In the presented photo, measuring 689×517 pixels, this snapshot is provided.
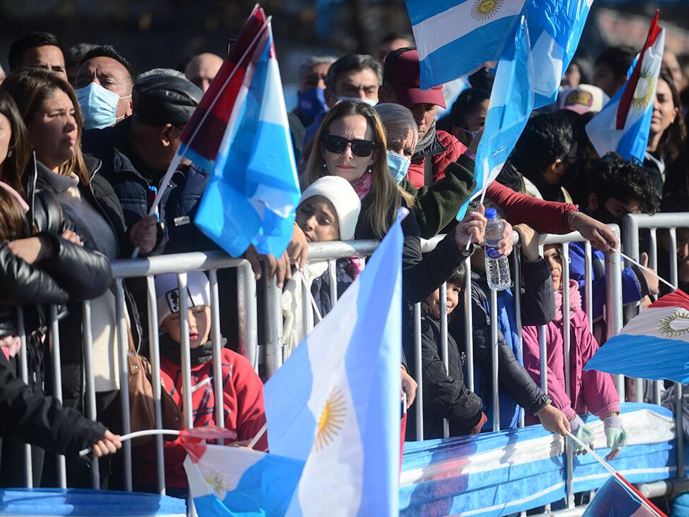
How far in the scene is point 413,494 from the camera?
388 inches

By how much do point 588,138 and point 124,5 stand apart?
35911 mm

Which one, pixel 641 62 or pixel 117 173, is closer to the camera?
pixel 117 173

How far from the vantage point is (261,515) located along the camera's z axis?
800 centimetres

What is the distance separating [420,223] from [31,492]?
9.74ft

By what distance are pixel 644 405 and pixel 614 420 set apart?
580 millimetres

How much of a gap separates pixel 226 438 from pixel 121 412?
0.52 metres

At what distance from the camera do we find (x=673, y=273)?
39.9 ft

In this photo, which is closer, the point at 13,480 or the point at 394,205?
the point at 13,480

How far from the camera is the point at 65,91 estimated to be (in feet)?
29.8

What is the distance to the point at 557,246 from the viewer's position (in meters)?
11.3

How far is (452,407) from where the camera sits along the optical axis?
33.6 ft

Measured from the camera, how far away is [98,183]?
355 inches

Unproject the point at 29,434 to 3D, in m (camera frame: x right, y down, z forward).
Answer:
(-1.01, 0.57, 7.63)

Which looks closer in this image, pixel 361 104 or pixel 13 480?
pixel 13 480

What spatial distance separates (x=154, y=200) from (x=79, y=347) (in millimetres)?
1279

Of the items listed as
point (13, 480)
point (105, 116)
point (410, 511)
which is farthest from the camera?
point (105, 116)

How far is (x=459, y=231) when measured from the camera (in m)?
9.63

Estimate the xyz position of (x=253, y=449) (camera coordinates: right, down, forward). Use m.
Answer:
(-0.33, 0.70, 8.62)

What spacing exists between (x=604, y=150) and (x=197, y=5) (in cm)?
3643

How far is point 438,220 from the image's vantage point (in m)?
10.5

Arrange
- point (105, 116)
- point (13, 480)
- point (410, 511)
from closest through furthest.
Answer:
point (13, 480) < point (410, 511) < point (105, 116)

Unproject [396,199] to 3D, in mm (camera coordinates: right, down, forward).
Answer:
(226, -259, 10383)
